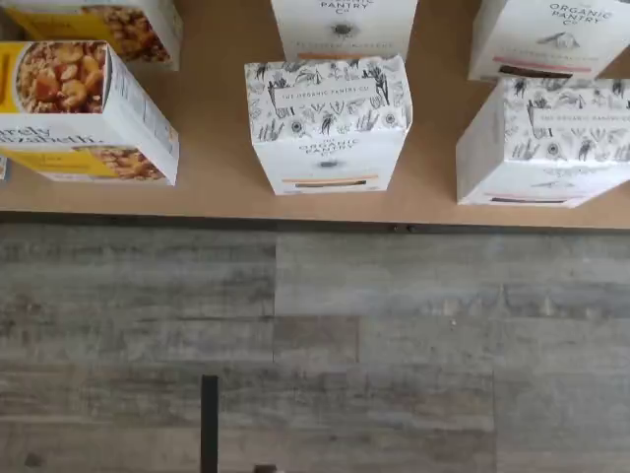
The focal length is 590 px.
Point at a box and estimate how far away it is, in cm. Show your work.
Location: (331, 120)
Edges: (251, 130), (411, 122)
Size in pixels = sqrt((411 - 251)^2 + (130 - 122)^2) = 160 px
Actual size ≈ 12.1 cm
Distance = focal length * actual size / size in pixels = 590 * 12.1 / 160 = 44.6 cm
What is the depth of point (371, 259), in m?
0.690
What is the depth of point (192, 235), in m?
0.700
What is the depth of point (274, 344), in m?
0.677
